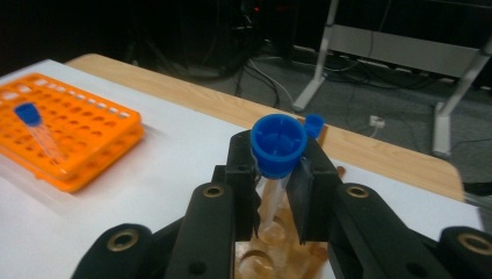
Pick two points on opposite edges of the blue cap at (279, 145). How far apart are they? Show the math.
True span ≈ 2.0 cm
Edges: (267, 115), (290, 170)
Apparent span = √((290 − 267)² + (170 − 115)²) = 60 px
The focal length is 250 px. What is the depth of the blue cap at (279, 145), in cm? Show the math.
Depth = focal length × true span ÷ apparent span = 250 × 2.0 ÷ 60 = 8.3 cm
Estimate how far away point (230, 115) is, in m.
0.453
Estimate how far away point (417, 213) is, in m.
0.289
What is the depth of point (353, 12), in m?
1.624
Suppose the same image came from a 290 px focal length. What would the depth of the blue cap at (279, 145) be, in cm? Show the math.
Depth = focal length × true span ÷ apparent span = 290 × 2.0 ÷ 60 = 9.7 cm
